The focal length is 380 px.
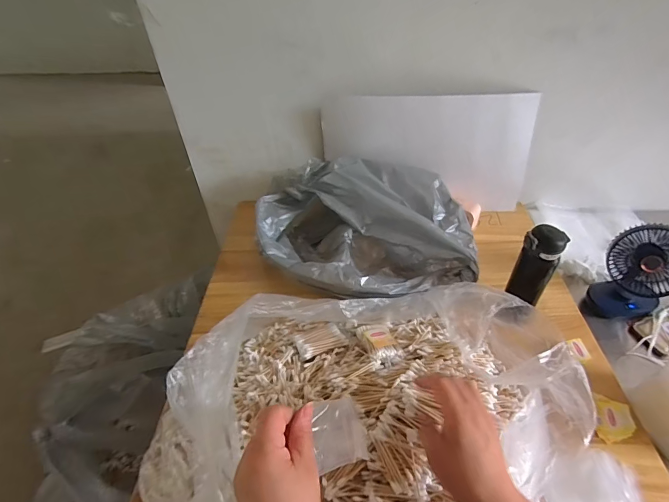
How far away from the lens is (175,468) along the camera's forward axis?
0.51m

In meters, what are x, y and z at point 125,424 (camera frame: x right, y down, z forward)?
(-0.457, 0.383, 0.877)

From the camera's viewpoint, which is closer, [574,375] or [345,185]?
[574,375]

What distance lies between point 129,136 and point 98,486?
1.89 m

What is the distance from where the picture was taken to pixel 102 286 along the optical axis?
5.100ft

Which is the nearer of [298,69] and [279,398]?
[279,398]

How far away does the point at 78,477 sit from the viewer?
740 mm

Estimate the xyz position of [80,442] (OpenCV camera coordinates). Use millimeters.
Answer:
(-450, 341, 716)

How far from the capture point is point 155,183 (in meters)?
1.89

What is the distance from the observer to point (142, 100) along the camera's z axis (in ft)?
7.98

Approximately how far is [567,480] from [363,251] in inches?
20.38

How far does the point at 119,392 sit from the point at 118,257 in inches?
36.82

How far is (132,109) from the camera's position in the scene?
7.795ft

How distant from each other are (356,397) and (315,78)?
65.9cm

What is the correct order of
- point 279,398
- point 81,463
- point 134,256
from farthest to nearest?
point 134,256 > point 81,463 > point 279,398

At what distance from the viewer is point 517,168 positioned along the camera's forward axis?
924 mm

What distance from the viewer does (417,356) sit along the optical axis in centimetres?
56.5

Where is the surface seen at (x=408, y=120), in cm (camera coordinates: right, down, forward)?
(17.6, -30.4, 86.9)

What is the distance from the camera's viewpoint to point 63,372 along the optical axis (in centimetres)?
114.3

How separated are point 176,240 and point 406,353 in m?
1.44

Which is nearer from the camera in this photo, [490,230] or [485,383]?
[485,383]

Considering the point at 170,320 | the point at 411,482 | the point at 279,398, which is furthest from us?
the point at 170,320

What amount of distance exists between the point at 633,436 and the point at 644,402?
0.224 ft
